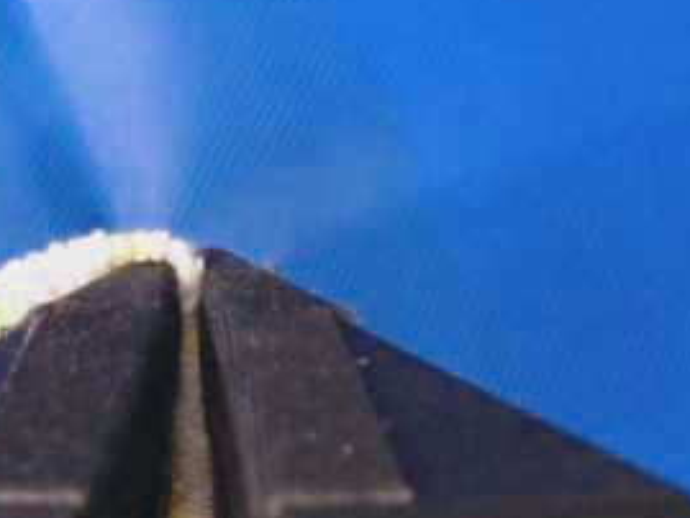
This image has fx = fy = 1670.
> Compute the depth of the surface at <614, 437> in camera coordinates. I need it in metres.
around 0.262 metres
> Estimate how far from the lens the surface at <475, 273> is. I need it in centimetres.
around 26.4 centimetres
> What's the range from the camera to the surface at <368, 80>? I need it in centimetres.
around 26.8 centimetres
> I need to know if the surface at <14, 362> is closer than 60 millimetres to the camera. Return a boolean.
false
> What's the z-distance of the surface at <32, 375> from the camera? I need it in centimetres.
around 10.9 centimetres
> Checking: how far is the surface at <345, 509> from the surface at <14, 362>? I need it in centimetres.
around 3.2 centimetres
